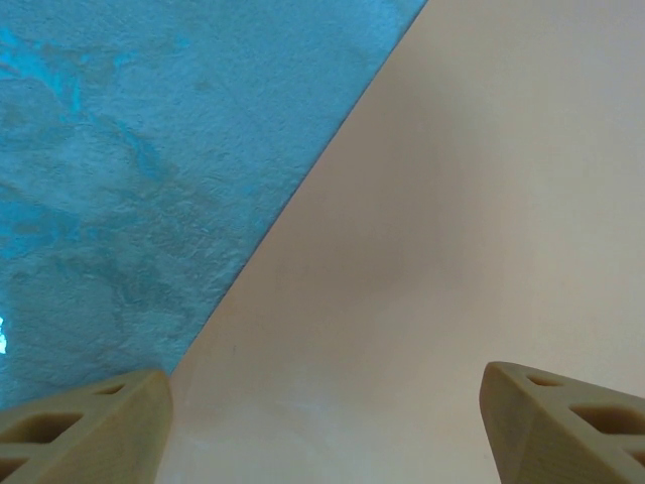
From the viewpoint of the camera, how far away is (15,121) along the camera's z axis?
0.08m

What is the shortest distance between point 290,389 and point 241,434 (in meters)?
0.02

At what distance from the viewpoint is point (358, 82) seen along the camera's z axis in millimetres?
101

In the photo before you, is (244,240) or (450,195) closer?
(244,240)

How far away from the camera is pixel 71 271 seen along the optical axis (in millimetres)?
84

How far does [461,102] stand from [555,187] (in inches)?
1.92

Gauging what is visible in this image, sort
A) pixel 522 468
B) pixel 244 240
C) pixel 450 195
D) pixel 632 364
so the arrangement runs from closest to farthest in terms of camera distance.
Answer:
pixel 522 468, pixel 244 240, pixel 450 195, pixel 632 364

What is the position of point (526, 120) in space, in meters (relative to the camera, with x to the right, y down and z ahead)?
(0.066, -0.038, 0.123)

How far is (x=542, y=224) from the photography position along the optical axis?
0.13 meters

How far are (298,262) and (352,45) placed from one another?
0.187ft

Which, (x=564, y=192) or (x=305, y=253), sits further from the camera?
(x=564, y=192)

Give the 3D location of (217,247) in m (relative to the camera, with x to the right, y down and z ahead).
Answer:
(-0.024, 0.002, 0.095)

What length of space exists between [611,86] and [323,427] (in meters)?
0.15

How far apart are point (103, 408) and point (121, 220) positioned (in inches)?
1.52

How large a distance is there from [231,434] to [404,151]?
9.0 cm

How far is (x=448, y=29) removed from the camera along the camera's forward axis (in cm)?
10.8

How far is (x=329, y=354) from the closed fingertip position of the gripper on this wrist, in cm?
1.7

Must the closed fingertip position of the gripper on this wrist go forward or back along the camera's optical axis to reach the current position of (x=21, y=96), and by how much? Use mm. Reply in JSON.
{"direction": "back", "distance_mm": 17}

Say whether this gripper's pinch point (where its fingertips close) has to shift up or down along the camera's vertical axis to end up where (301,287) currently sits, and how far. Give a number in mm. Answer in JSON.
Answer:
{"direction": "up", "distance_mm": 21}

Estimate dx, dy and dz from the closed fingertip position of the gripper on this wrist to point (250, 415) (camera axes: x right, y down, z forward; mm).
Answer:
(-19, 13, 11)

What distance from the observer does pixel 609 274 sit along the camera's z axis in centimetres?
14.9

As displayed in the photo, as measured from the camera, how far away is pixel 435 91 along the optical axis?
11.0cm

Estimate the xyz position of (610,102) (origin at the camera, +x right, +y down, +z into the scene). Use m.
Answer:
(0.102, -0.048, 0.135)

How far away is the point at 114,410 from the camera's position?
0.236ft

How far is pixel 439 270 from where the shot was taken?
0.12m

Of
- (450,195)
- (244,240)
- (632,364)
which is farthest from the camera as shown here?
(632,364)

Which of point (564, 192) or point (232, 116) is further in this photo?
point (564, 192)
